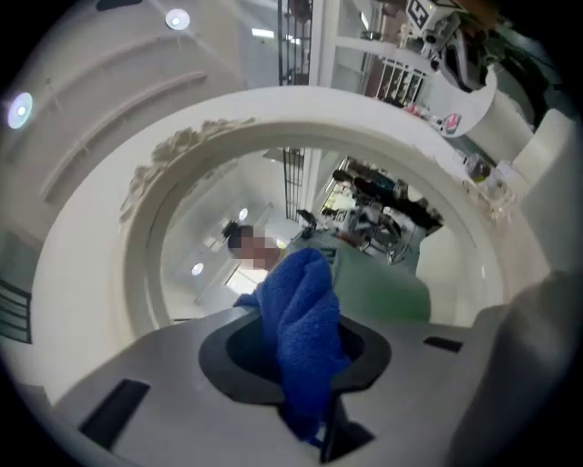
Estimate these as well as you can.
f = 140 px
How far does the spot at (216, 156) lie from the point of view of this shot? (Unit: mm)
The camera is 234 mm from the spot at (216, 156).
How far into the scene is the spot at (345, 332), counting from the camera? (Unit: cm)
Roughly 6.6 cm.
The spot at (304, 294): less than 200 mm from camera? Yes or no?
Yes
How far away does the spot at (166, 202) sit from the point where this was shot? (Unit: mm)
Around 173 mm.
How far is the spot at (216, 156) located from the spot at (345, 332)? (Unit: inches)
Straight line: 12.7 in.
